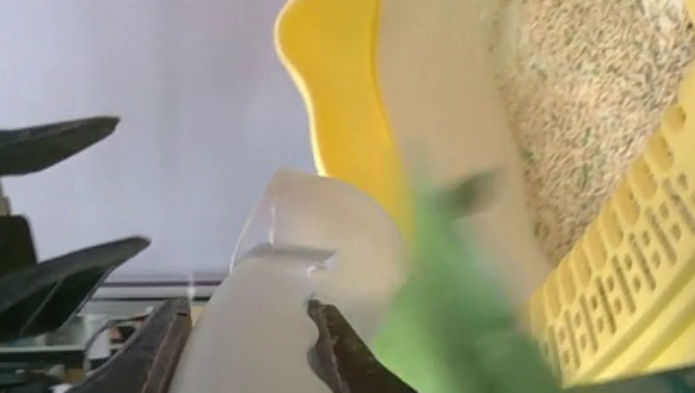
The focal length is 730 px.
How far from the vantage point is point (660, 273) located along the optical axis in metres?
0.256

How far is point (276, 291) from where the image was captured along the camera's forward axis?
0.480 ft

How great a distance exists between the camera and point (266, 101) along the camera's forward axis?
0.770 meters

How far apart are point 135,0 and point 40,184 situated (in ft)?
0.836

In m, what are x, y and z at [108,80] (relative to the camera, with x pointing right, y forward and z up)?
(-0.239, 0.709, 0.116)

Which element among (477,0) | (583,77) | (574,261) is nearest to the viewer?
(574,261)

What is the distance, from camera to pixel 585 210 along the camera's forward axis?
0.440 metres

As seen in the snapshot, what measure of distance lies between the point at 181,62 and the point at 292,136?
158 millimetres

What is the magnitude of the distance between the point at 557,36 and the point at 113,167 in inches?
19.87

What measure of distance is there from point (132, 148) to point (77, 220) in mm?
130

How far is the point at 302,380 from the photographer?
0.105m

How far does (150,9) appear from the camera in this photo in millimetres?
664

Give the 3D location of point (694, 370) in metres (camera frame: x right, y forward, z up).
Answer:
(0.084, 0.190, -0.043)

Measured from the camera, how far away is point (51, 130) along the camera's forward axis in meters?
0.295

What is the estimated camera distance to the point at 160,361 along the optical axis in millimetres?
105

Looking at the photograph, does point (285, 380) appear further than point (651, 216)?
No

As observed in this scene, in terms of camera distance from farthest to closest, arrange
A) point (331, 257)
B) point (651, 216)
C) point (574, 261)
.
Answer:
point (574, 261), point (651, 216), point (331, 257)

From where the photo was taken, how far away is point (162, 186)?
0.826 metres

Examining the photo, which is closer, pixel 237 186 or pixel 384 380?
pixel 384 380

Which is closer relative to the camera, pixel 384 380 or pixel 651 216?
pixel 384 380

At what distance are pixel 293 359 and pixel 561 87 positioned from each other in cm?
39.4

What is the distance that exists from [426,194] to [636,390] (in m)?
0.299

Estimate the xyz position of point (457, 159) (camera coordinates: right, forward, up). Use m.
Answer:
(0.072, 0.511, 0.025)
